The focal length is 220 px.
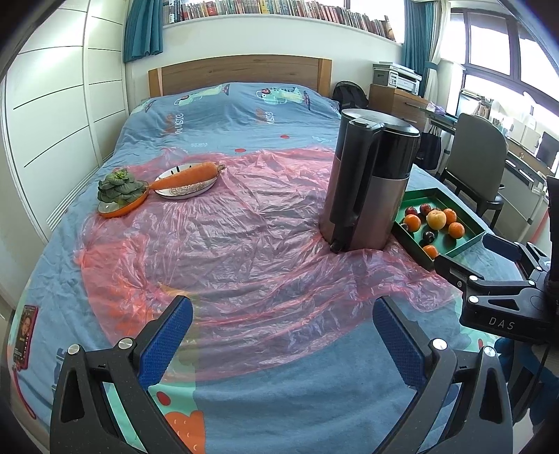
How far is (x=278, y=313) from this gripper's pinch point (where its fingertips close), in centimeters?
16.4

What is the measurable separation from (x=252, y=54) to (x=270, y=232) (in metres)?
1.708

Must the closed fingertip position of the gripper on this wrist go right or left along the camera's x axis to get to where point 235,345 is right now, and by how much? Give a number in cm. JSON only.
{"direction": "left", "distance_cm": 5.6}

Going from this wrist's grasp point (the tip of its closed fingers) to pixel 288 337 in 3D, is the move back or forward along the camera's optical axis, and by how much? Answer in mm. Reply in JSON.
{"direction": "forward", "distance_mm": 123}

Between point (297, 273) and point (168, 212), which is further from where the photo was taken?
point (168, 212)

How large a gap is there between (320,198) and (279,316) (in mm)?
288

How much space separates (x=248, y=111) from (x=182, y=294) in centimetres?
111.5

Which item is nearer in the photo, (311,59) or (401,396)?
(401,396)

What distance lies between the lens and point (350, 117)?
25.3cm

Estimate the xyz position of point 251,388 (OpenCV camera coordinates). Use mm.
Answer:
(-33, 176, 202)

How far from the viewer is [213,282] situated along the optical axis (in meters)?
0.316

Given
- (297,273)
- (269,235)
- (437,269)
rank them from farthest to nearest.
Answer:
(269,235)
(297,273)
(437,269)

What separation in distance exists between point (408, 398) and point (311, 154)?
2.338ft

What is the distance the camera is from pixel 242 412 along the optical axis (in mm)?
179

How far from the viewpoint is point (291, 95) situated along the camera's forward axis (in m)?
1.210

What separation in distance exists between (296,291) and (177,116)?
1210 mm

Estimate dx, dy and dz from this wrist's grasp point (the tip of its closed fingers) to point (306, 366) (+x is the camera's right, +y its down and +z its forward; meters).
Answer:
(0.031, 0.123, 0.094)

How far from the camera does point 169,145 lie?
0.834 meters

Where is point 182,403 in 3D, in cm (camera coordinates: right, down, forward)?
(-11.7, 20.0, 17.8)

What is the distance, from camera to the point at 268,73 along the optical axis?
1389mm

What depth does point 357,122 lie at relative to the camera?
20.8cm

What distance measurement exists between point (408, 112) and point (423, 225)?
5.499 feet

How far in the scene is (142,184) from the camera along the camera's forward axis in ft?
1.678

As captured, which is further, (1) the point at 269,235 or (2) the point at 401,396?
(1) the point at 269,235

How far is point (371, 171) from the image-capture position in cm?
27.6

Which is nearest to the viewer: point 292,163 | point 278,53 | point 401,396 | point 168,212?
point 401,396

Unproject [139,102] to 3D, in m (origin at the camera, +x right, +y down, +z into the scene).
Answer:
(-1.258, -1.195, 1.318)
